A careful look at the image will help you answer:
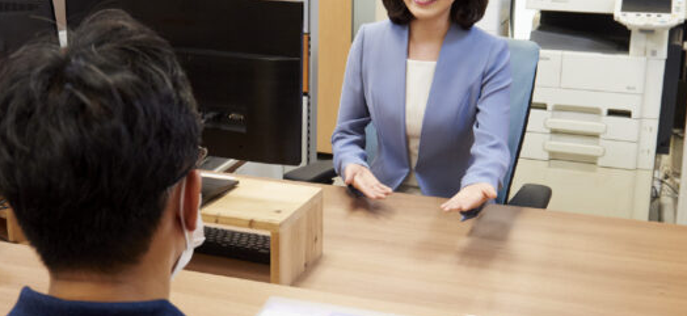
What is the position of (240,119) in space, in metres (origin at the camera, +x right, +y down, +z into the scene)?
(-0.21, -0.08, 1.67)

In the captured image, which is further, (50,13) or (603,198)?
(603,198)

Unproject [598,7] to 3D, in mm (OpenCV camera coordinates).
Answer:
(1021, -608, 3426)

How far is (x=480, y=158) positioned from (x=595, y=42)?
1.80 m

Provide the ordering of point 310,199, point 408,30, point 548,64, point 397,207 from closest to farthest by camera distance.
point 310,199, point 397,207, point 408,30, point 548,64

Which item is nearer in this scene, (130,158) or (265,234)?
(130,158)

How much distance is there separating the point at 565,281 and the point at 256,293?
1.83 feet

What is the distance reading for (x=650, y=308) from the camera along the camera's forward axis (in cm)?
144

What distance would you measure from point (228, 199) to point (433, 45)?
0.86 metres

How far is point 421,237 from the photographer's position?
5.57 ft

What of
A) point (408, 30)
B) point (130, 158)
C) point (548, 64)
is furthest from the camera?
point (548, 64)

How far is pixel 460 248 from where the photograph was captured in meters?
1.65

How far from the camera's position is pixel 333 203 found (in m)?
1.88

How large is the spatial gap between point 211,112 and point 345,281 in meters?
0.44

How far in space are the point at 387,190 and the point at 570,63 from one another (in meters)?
1.80

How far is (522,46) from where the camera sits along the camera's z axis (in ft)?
7.34

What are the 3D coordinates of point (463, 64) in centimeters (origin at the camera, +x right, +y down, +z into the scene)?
(30, -23, 212)

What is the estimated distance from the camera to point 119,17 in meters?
0.81

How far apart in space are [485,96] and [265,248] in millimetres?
779

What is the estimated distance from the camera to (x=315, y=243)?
1.59 m

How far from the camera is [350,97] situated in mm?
2221

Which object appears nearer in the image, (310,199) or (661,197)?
(310,199)

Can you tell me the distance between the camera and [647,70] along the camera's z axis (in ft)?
11.0
